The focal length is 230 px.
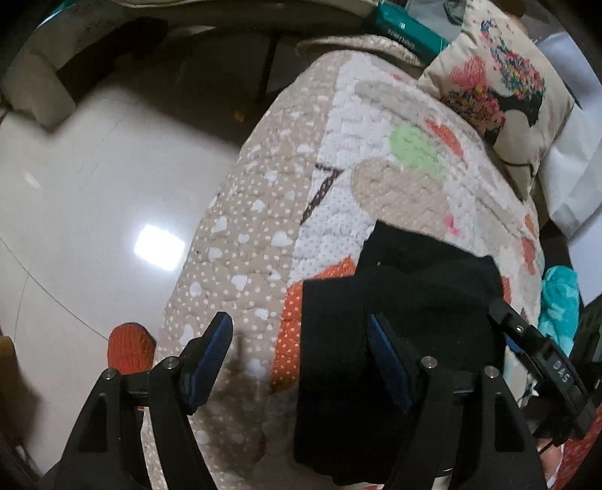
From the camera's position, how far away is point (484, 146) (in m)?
0.32

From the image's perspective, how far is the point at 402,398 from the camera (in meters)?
0.06

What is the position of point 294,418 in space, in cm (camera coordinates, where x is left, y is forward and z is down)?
(0.3, 12.3, 10.8)

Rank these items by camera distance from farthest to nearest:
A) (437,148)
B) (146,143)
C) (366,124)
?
(146,143)
(437,148)
(366,124)

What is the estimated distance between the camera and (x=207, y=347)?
0.281 feet

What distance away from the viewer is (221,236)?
0.18 m

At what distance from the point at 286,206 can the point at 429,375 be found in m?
0.15

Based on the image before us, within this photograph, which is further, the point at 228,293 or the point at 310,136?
the point at 310,136

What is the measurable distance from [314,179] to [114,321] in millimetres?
481

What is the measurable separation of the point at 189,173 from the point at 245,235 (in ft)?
1.42

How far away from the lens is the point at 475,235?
0.795 ft

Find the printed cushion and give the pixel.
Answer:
[500, 79]

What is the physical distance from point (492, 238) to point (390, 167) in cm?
22.5

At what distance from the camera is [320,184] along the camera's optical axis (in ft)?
0.59

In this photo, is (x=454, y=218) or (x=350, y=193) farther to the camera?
(x=454, y=218)

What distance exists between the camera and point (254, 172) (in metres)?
0.20

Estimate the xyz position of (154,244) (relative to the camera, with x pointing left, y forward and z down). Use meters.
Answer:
(0.313, 0.428, -0.019)

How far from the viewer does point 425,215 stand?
0.657ft

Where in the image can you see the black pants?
[399, 302]

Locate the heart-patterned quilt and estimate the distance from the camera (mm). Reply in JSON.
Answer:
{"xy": [263, 211], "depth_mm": 175}
